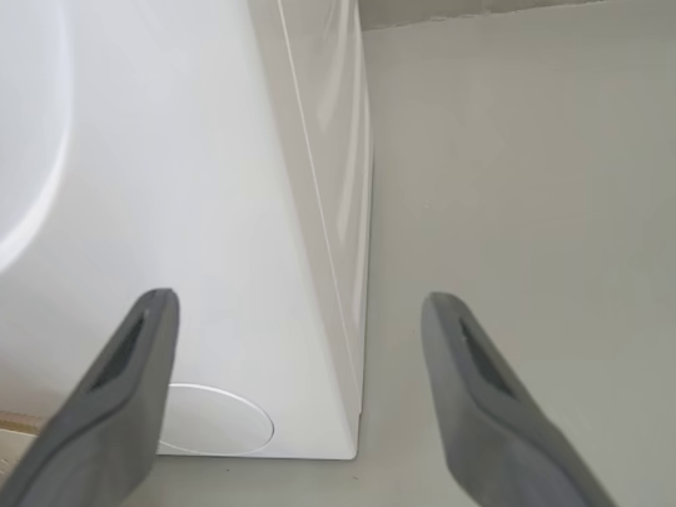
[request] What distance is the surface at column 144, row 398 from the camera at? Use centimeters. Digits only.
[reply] 8.1
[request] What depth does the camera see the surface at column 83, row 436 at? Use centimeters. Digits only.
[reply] 6.9
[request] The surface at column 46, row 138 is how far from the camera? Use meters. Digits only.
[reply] 0.271
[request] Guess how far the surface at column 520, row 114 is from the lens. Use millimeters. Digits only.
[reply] 723
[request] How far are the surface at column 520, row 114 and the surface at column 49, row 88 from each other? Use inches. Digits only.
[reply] 23.0
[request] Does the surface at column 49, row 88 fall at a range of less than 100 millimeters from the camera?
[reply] No.
